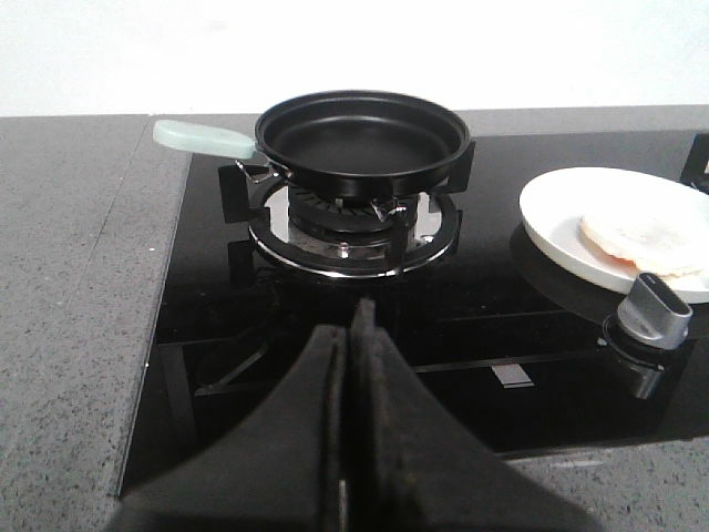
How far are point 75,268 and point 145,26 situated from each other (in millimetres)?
339

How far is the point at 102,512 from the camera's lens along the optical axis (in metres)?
0.254

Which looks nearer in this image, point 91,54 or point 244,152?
point 244,152

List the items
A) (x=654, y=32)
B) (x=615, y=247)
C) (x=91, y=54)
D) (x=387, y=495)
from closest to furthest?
(x=387, y=495) < (x=615, y=247) < (x=91, y=54) < (x=654, y=32)

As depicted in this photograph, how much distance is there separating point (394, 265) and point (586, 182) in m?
0.227

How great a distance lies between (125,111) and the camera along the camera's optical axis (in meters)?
0.668

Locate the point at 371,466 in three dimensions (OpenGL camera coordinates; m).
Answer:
(0.002, -0.033, -0.081)

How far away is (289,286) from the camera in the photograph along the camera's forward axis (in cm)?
39.2

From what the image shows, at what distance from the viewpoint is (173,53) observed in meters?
0.639

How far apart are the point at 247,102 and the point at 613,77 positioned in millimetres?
492

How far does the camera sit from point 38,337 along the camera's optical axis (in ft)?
1.136

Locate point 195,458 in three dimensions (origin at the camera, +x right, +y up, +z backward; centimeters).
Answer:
(-2.0, -2.7, -6.7)

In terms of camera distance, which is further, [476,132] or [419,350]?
[476,132]

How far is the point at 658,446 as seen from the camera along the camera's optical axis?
0.294 m

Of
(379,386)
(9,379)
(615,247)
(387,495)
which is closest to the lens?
(387,495)

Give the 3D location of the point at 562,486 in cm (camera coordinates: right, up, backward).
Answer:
(10.3, -12.2, -27.3)

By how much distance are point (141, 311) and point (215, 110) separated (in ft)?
1.252

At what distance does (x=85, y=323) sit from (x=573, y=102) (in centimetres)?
66.9

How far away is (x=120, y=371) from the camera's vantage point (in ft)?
1.067

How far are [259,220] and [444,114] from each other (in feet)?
0.582

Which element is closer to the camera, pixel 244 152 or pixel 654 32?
pixel 244 152

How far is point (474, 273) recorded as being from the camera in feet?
1.358

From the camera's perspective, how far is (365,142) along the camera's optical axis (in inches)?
18.68
